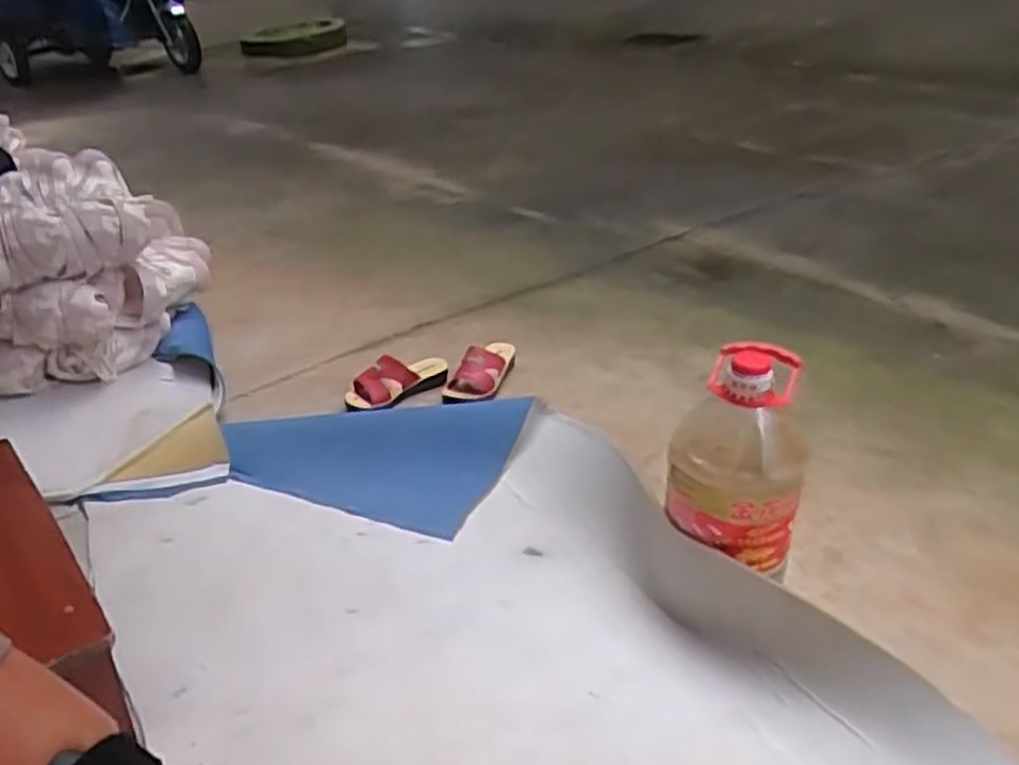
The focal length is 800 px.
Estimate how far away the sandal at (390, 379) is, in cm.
155.5
